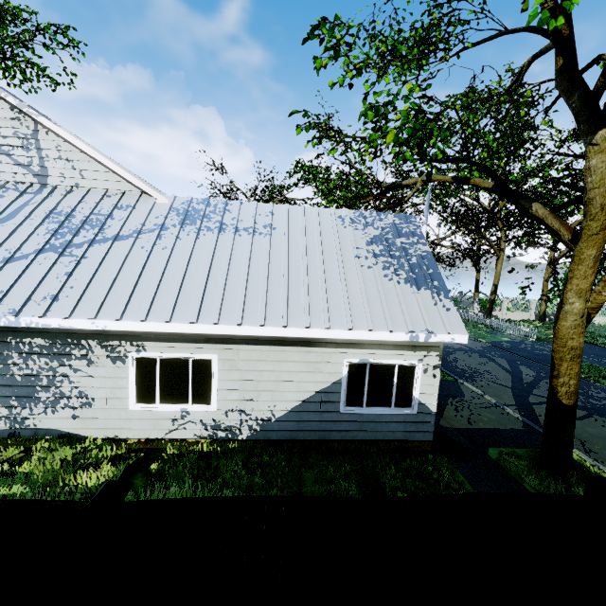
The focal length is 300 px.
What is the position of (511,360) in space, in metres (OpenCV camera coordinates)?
(12.48, 3.42, 18.11)

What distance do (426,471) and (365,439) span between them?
1500 mm

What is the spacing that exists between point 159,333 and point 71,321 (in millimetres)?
1678

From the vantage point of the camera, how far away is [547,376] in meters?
15.4

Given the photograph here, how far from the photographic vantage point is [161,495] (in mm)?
5594

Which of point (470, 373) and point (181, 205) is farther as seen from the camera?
point (470, 373)

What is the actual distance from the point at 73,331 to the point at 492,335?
27.8 meters

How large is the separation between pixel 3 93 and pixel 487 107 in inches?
720

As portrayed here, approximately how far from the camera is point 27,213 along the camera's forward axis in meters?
8.12

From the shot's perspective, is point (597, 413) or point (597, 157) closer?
point (597, 157)

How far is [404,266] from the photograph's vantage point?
27.7 feet

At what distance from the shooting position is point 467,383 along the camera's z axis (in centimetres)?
1371

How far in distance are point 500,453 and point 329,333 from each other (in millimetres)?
5987

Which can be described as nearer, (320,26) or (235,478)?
(320,26)

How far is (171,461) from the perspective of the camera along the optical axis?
6.29 meters

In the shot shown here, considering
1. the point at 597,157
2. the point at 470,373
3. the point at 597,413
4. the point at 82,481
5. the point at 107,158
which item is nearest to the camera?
the point at 82,481

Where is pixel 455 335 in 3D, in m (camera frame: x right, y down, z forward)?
(3.57, 0.76, 7.07)

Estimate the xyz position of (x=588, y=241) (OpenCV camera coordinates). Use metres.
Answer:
(6.03, -1.29, 6.40)

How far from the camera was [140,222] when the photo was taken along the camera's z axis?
8.38 meters

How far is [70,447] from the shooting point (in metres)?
6.75

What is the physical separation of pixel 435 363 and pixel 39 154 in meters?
12.6

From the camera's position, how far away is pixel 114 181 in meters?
9.20

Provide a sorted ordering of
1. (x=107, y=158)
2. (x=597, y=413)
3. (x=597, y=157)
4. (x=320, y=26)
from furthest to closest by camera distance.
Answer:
(x=597, y=413), (x=107, y=158), (x=597, y=157), (x=320, y=26)
